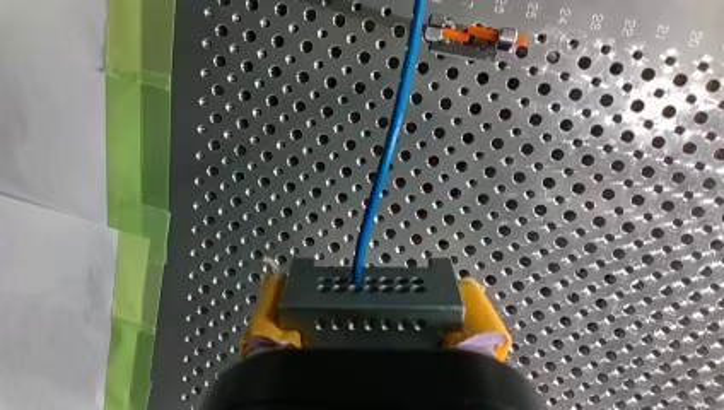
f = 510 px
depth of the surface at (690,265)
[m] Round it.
0.36 metres
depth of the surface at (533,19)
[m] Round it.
0.32 metres
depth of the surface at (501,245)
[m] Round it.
0.37 metres
